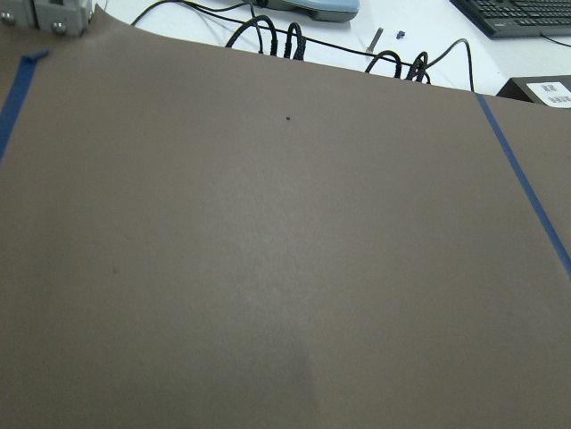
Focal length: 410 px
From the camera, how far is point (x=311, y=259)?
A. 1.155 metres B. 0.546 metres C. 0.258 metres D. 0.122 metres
C. 0.258 metres
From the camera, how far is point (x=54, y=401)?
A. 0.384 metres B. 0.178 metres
B. 0.178 metres
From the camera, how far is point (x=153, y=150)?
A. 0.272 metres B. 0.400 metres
A. 0.272 metres
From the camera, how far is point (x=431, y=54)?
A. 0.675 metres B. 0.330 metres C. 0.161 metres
A. 0.675 metres
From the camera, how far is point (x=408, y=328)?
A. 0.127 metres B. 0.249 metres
B. 0.249 metres
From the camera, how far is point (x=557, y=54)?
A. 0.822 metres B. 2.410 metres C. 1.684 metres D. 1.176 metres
A. 0.822 metres
